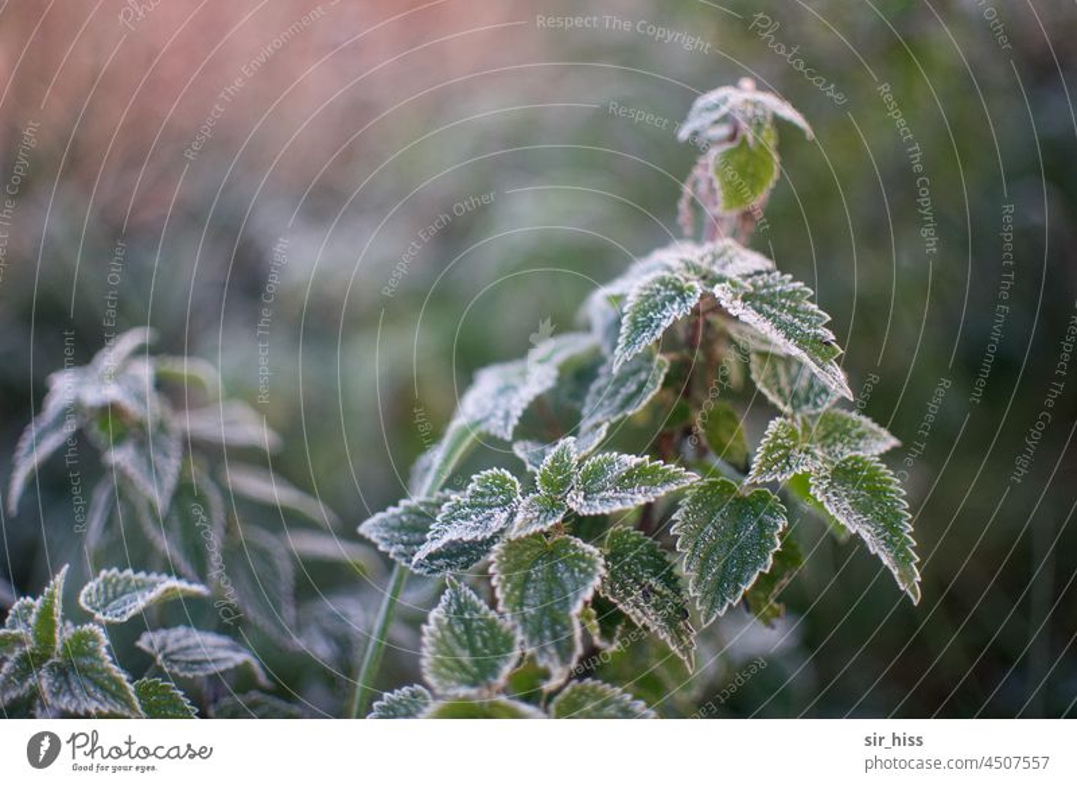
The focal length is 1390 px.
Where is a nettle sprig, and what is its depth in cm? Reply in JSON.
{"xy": [634, 497], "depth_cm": 31.7}
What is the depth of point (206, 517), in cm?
39.9
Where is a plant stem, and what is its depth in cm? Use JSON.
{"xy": [377, 642], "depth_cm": 35.9}
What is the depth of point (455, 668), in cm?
32.2
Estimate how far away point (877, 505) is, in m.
0.324
